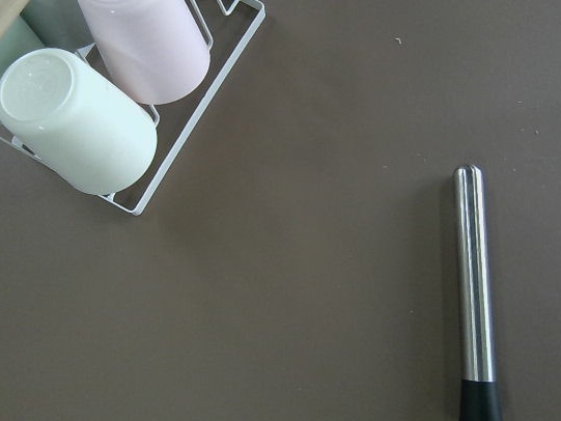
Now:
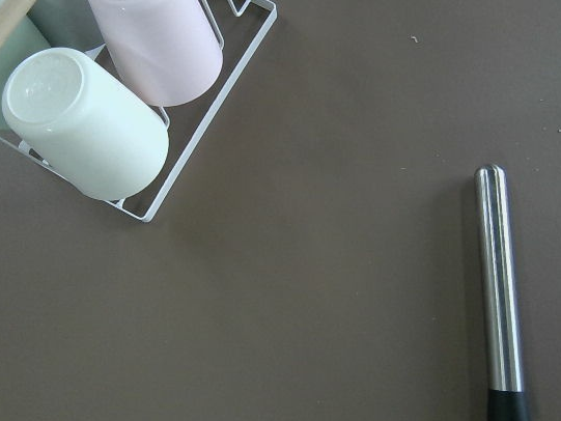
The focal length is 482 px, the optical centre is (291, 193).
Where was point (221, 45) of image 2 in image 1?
[209, 43]
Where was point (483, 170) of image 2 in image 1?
[461, 170]
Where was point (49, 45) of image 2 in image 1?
[41, 43]
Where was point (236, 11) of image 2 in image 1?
[225, 10]
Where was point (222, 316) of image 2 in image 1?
[208, 307]
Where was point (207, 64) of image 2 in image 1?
[195, 65]
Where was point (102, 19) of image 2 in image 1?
[92, 20]
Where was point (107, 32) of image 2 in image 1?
[97, 33]
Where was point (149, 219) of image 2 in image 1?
[139, 212]
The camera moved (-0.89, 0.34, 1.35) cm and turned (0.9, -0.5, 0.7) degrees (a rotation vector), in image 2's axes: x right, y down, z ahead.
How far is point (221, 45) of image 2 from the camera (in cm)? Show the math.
In image 1: (209, 43)
Lens distortion: small
Corrected for the turn = (209, 43) rotated by (-0.9, 0.5, -0.7) degrees = (212, 52)
Shift in x = 212 − 221 = -9 px, too small to triangulate
Estimated depth ≈ 43.6 cm
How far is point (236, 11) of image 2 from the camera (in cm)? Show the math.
In image 1: (225, 10)
Lens distortion: small
Corrected for the turn = (225, 10) rotated by (-0.9, 0.5, -0.7) degrees = (227, 20)
Shift in x = 227 − 236 = -9 px, too small to triangulate
Estimated depth ≈ 43.5 cm
